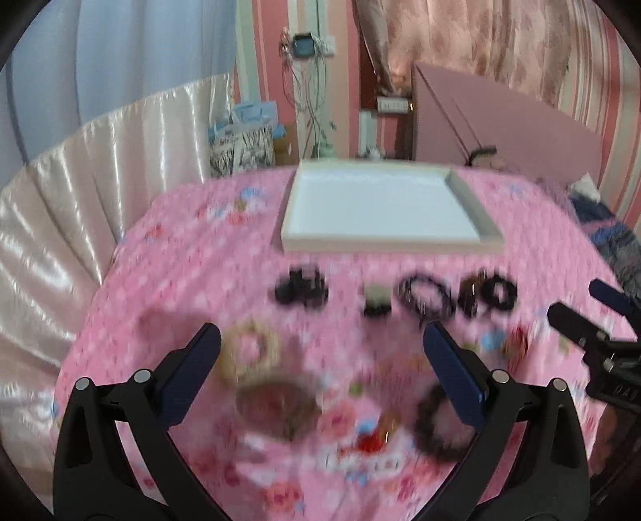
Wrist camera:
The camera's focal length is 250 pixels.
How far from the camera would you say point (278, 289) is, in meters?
I'd estimate 0.260 m.
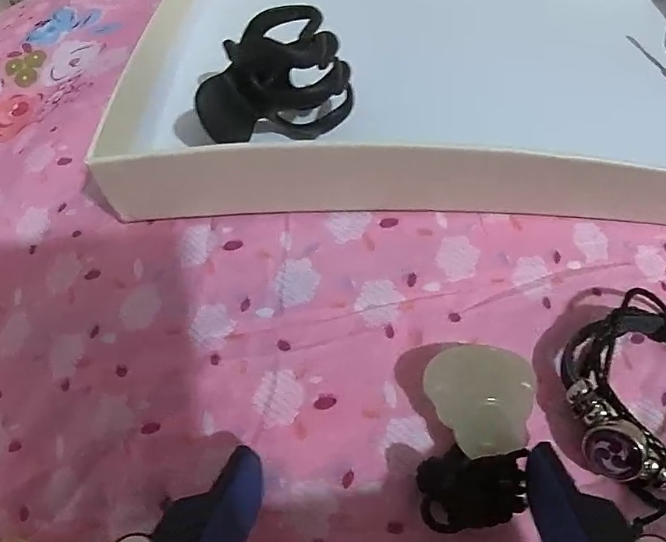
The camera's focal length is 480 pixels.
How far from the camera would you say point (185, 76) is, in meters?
I'd estimate 0.203 m.
